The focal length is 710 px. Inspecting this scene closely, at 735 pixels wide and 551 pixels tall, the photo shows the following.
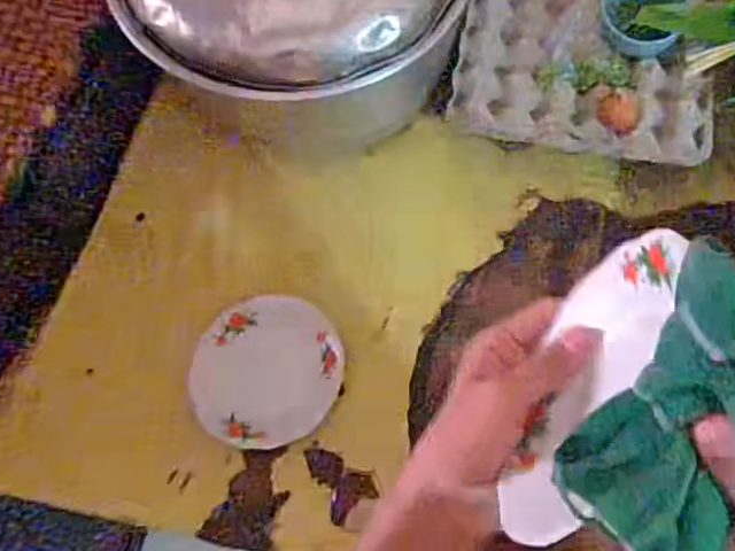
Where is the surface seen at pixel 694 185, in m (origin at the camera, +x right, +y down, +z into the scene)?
(0.398, -0.109, 0.806)

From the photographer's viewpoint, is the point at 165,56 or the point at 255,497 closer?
the point at 165,56

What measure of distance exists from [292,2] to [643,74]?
392 mm

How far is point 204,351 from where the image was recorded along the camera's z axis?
2.669ft

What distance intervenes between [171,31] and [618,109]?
1.559 feet

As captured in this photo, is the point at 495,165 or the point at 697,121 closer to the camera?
the point at 697,121

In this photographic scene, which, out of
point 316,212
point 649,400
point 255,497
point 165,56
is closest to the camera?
point 649,400

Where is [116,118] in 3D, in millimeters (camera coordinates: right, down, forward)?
(-302, -199, 918)

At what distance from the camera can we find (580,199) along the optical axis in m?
0.840

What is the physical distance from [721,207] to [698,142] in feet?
0.304

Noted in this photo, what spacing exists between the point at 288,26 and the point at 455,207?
30.2 centimetres

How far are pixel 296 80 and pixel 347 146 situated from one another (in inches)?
8.47

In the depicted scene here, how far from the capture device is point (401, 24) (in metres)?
0.658

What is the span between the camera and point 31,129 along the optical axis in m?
0.846

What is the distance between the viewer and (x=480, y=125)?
802mm

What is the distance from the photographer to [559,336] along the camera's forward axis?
1.263 feet

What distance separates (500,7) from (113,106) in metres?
0.493

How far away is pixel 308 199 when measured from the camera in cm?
87.8

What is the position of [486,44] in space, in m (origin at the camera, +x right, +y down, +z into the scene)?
(0.142, -0.279, 0.812)

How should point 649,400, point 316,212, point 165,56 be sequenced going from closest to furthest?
point 649,400
point 165,56
point 316,212

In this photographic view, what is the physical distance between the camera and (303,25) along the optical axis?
2.195 ft

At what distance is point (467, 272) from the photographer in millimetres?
830

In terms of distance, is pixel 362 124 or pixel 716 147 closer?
pixel 716 147
